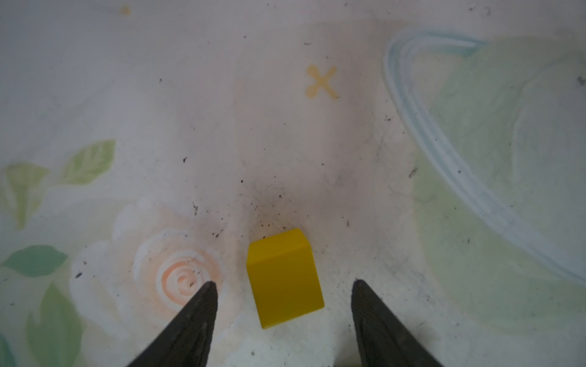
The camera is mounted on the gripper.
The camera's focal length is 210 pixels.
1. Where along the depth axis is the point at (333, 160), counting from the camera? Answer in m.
0.125 m
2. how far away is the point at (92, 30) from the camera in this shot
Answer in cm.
10.8 cm
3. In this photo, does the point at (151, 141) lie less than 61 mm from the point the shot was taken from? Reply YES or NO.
NO
